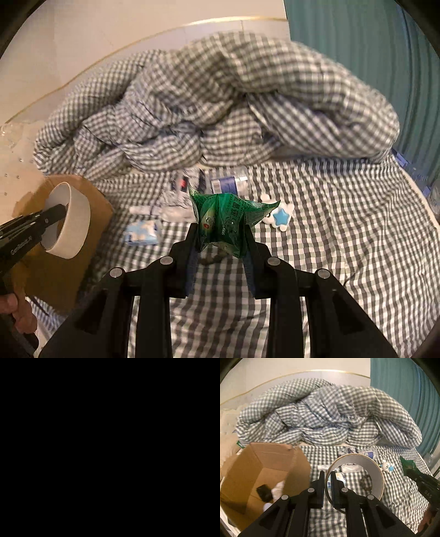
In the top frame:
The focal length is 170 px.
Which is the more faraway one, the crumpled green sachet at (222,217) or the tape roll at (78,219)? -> The tape roll sits farther back.
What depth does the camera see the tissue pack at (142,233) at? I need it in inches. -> The tissue pack at (142,233) sits about 11.9 in away.
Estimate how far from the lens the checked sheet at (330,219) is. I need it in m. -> Maybe 0.263 m.
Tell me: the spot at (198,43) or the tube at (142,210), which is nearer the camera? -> The spot at (198,43) is closest.
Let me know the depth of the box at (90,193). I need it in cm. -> About 28.1 cm.
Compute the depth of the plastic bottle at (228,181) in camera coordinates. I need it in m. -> 0.336 m.
